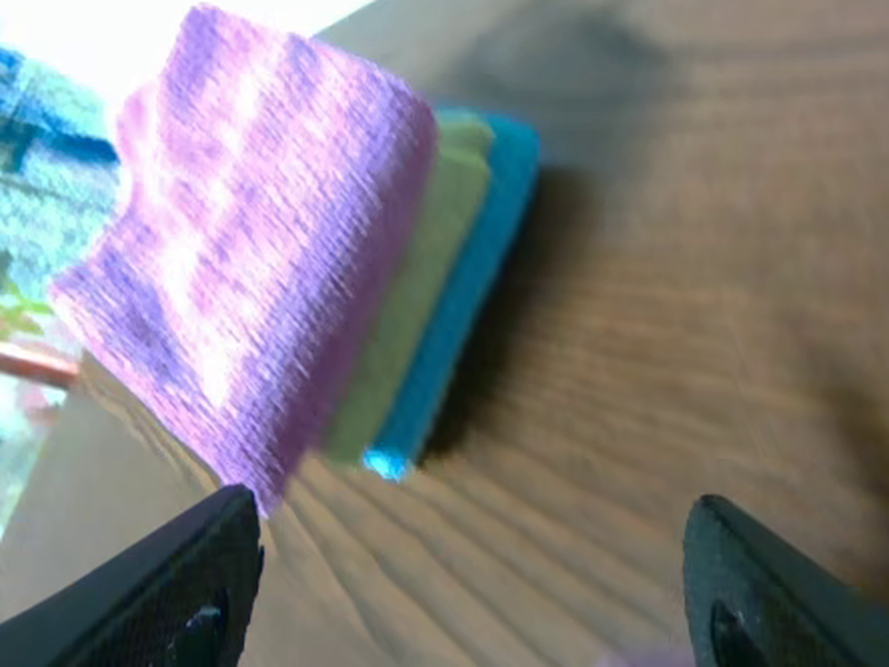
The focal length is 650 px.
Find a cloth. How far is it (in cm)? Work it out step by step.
Location: (221, 297)
Edge pixels: (160, 418), (320, 44)
Span in the image = sqrt((320 - 160)^2 + (418 - 44)^2) = 407 px
Actual span ≈ 12.1 cm
Depth = focal length * actual span / span in the image = 650 * 12.1 / 407 = 19.3 cm
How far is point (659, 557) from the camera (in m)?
0.163
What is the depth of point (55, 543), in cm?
52.1
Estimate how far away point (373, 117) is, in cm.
17.0
